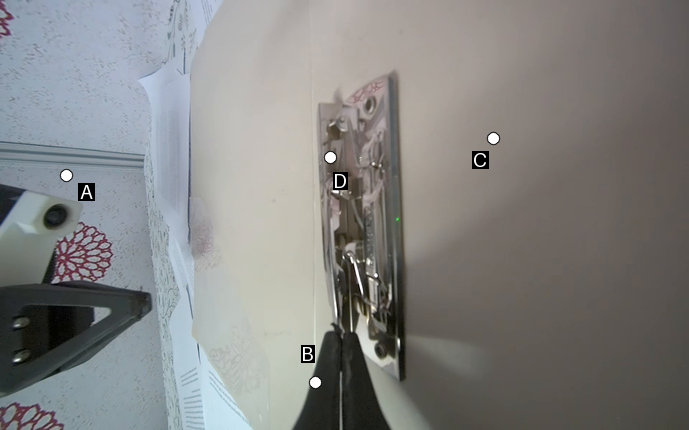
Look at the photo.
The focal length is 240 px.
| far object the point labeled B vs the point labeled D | The point labeled D |
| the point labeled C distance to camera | 2.5 inches |
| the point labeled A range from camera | 24.4 inches |
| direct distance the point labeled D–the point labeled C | 2.3 inches |
